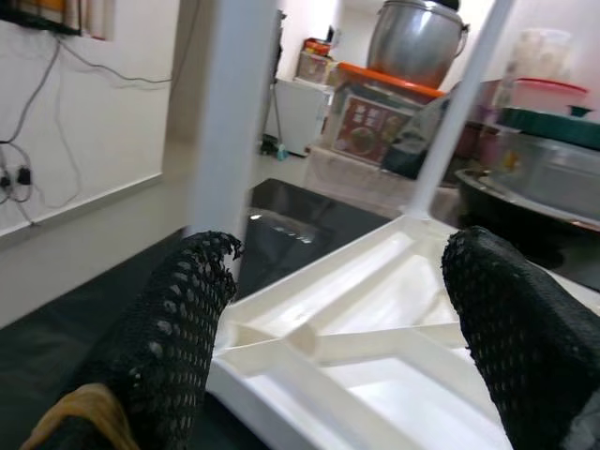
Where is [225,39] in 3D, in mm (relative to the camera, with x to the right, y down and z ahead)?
(-34, -83, 173)

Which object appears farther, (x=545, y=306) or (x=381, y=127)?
(x=381, y=127)

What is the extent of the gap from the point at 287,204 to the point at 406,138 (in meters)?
0.667

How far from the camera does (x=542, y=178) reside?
85.0cm

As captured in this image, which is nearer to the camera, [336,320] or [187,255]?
[187,255]

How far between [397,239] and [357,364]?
11.58 inches

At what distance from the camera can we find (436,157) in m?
0.622

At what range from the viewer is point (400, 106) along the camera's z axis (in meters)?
1.200

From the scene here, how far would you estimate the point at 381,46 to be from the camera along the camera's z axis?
125.3 centimetres

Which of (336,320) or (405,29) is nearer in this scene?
(336,320)

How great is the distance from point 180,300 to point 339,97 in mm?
1267

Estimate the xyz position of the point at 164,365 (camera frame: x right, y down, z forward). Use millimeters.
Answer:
(-22, 23, 61)

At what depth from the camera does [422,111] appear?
1186 millimetres

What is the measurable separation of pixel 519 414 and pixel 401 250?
499 millimetres

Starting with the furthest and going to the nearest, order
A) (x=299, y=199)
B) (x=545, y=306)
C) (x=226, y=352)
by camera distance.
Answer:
(x=299, y=199) → (x=226, y=352) → (x=545, y=306)

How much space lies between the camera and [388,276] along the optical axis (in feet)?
1.618

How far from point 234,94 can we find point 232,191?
52 mm

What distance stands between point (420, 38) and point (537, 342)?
1311mm

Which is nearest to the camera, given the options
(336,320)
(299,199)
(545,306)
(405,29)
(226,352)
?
(545,306)

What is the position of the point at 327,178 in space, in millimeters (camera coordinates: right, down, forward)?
(95, -147, 1316)

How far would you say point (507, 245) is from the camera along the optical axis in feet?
0.279

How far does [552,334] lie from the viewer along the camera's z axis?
0.061 m

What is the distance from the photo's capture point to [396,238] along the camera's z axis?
1.945ft
